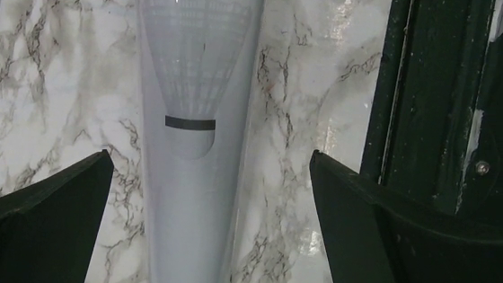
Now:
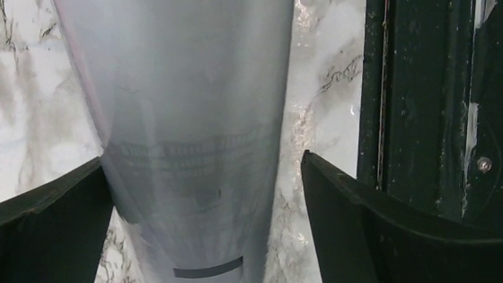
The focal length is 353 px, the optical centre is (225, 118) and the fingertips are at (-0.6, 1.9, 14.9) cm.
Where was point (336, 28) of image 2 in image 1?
[360, 26]
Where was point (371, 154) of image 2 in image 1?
[378, 145]
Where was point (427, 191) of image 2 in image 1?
[425, 186]
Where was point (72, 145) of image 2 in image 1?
[116, 97]
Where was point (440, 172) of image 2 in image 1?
[440, 170]
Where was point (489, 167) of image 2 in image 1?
[487, 170]
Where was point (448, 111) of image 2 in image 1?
[455, 115]
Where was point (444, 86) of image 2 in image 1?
[453, 91]
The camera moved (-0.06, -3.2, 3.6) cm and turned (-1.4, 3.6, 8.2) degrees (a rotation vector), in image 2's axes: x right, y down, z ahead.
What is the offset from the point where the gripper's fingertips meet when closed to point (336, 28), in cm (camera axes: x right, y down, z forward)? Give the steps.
Same point in image 1: (360, 26)
Lens distortion: small
Corrected for the turn = (360, 26) rotated by (1.4, -3.6, -8.2) degrees = (321, 2)
Shift in y = 2 - 28 = -26 px
Pixels from centre = 2 - 118 = -116 px
Depth = (focal length * move down - pixels from centre * move ahead) / shift = (353 * (-3.2) - (-116) * 3.6) / (-26) = (-1129.6 - (-417.6)) / (-26) = -712 / (-26) = 27.4 cm
Right of the camera = (x - centre x) * depth / focal length = (336 - 225) * 27.4 / 353 = 8.6 cm
Down from the camera = (y - centre y) * depth / focal length = (28 - 118) * 27.4 / 353 = -7.0 cm
From the fingertips = (right, down, depth) - fingertips = (8.6, -7.0, 27.4) - (-0.6, 1.9, 14.9) = (9.2, -8.9, 12.5) cm
Between the fingers? no
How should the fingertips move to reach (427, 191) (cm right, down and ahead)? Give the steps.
Same point in image 1: (425, 186)
Lens distortion: small
Corrected for the turn = (425, 186) rotated by (1.4, -3.6, -8.2) degrees = (403, 148)
Shift in y = 148 - 191 = -43 px
Pixels from centre = 148 - 118 = 30 px
Depth = (focal length * move down - pixels from centre * move ahead) / shift = (353 * (-3.2) - 30 * 3.6) / (-43) = (-1129.6 - 108) / (-43) = -1237.6 / (-43) = 28.8 cm
Right of the camera: about 16.7 cm
Down from the camera: about 6.1 cm
From the fingertips = (right, down, depth) - fingertips = (16.7, 6.1, 28.8) - (-0.6, 1.9, 14.9) = (17.3, 4.2, 13.9) cm
Between the fingers? no
